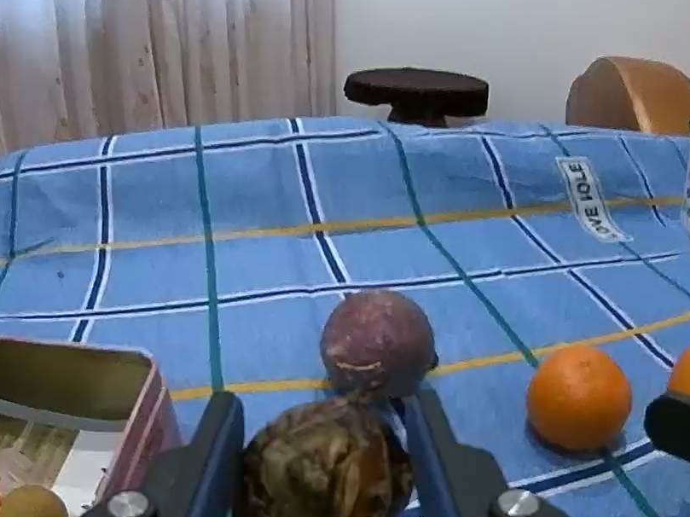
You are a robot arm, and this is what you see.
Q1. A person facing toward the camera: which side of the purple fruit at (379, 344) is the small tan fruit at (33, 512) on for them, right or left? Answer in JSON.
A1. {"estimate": "right"}

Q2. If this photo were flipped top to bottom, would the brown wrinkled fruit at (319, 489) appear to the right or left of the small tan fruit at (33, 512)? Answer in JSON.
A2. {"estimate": "right"}

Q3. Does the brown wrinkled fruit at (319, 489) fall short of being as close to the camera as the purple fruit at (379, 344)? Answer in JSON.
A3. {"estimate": "no"}

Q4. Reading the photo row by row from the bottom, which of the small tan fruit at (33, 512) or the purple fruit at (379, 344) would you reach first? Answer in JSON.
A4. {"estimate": "the small tan fruit"}

